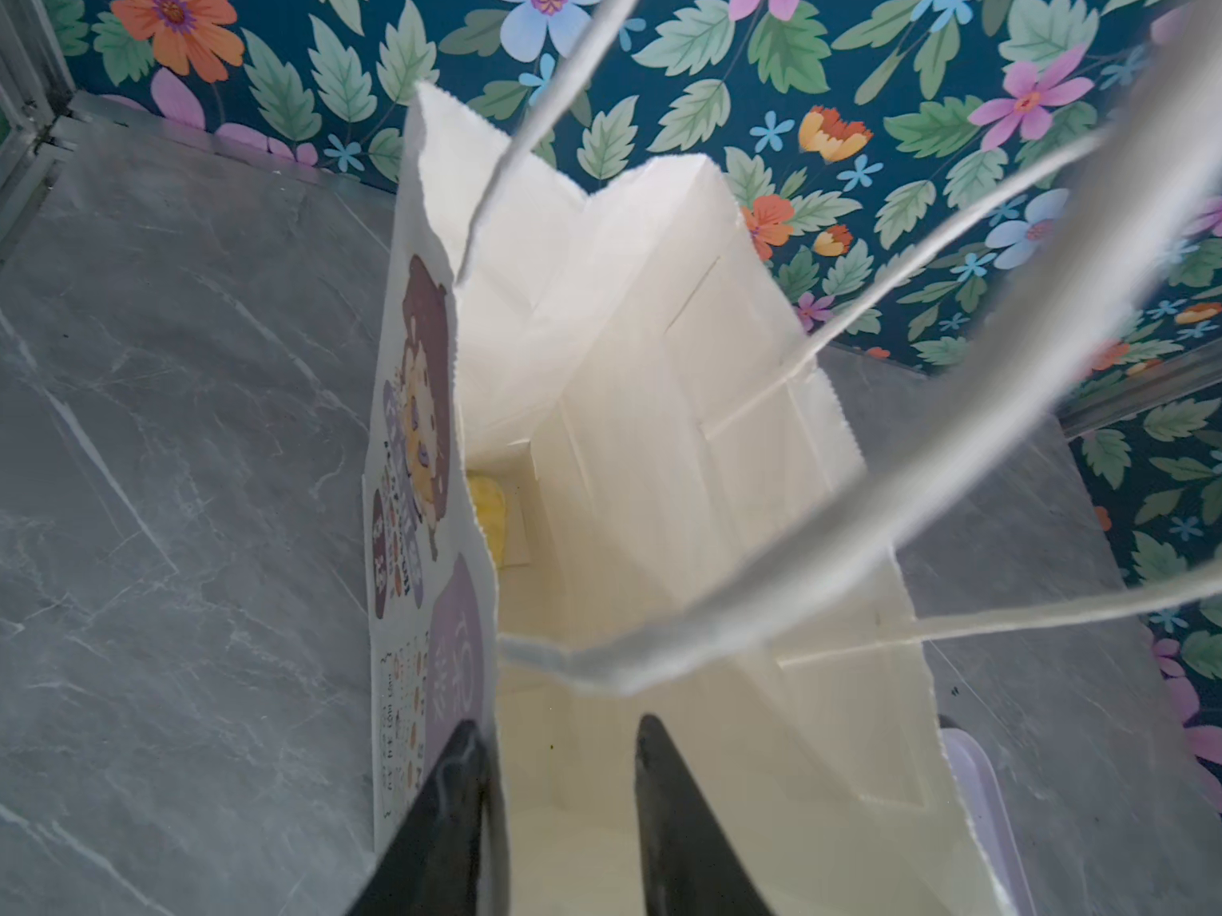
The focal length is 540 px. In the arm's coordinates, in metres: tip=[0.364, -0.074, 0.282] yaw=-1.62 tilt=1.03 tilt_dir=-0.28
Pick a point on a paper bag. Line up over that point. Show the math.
Paper bag: pixel (628, 295)
Where the gripper would land: (391, 766)
Offset right in the picture ≈ 0.045 m
Offset up in the picture ≈ 0.150 m
Picture right, in the arm's axes = (cos(yaw), sin(yaw)) = (cos(-1.62), sin(-1.62)) = (-0.049, -0.999)
Picture up, in the arm's axes = (-sin(yaw), cos(yaw)) = (0.999, -0.049)
Move = offset right × picture right + offset up × picture up = 0.045 × (-0.049, -0.999) + 0.150 × (0.999, -0.049) = (0.148, -0.052) m
Goal = tip + move = (0.364, -0.074) + (0.148, -0.052) = (0.512, -0.126) m
Distance to move = √(0.148² + (-0.052)²) = 0.157 m
Lined up before the move (within 0.02 m)? 0.157 ≥ 0.02, so no
